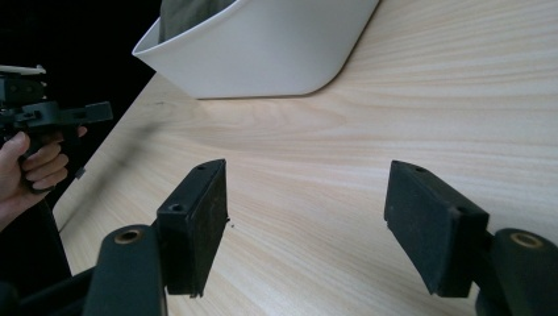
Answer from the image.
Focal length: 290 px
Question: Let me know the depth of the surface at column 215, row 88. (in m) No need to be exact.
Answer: About 0.32 meters

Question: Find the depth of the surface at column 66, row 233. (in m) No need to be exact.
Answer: About 0.44 meters

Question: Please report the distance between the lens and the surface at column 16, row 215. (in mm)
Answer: About 377 millimeters

